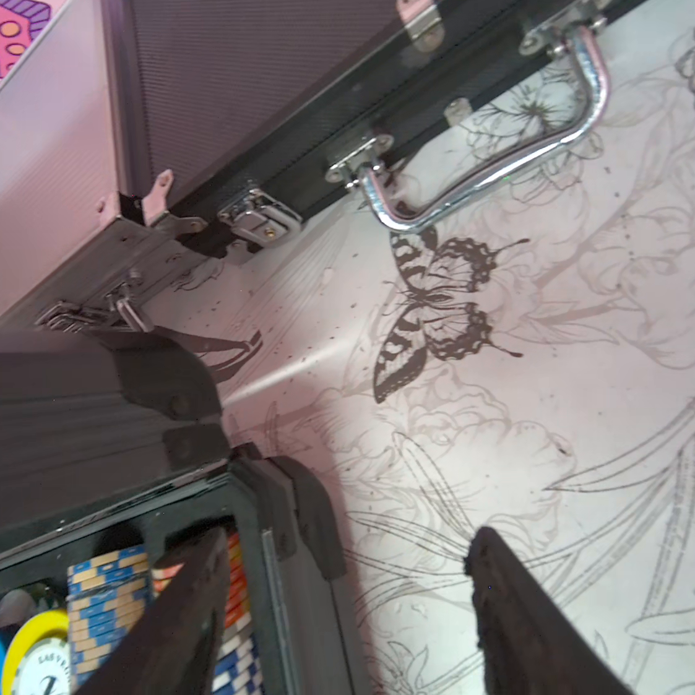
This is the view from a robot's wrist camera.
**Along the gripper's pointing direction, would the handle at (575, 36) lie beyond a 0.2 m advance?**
no

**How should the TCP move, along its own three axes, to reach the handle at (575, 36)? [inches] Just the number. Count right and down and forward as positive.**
(3.3, -4.2, 4.9)

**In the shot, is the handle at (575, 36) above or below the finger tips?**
above

